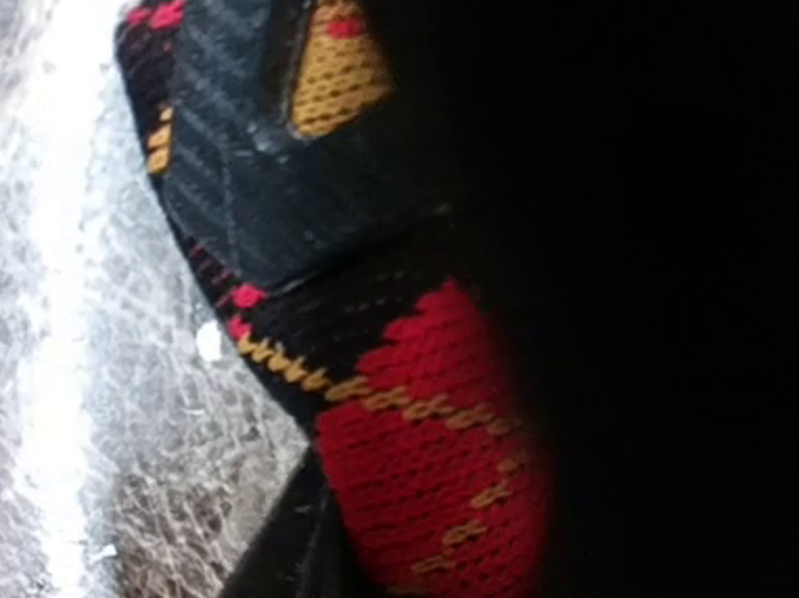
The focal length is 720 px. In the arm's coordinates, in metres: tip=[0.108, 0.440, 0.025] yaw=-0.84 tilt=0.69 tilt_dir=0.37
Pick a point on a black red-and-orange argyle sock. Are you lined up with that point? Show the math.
Black red-and-orange argyle sock: at (377, 352)
Where the gripper would land if it went straight down: (446, 463)
Error right in the image ≈ -0.011 m
Error up in the image ≈ 0.016 m
Image right, in the arm's axes = (cos(yaw), sin(yaw)) = (cos(-0.84), sin(-0.84)) = (0.667, -0.745)
Image up, in the arm's axes = (-sin(yaw), cos(yaw)) = (0.745, 0.667)
Move = error right · image right + error up · image up = -0.011 · (0.667, -0.745) + 0.016 · (0.745, 0.667) = (0.005, 0.019) m
New position = tip + move = (0.108, 0.440) + (0.005, 0.019) = (0.113, 0.459) m
Distance to move = √(0.005² + 0.019²) = 0.01965 m
Lined up (within 0.02 m)? 0.01965 < 0.02, so yes
